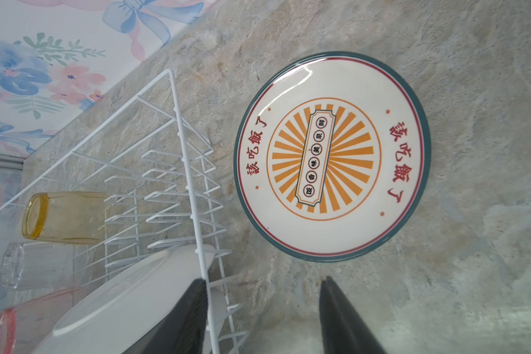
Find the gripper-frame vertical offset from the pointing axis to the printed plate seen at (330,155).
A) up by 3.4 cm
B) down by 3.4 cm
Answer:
B) down by 3.4 cm
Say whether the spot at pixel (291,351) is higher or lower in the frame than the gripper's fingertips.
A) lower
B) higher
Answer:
A) lower
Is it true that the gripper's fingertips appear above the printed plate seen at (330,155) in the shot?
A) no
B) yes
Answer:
A) no
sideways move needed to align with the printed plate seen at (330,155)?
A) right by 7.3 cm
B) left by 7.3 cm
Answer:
A) right by 7.3 cm
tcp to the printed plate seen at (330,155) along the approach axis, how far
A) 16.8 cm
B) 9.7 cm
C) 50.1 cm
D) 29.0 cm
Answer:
A) 16.8 cm
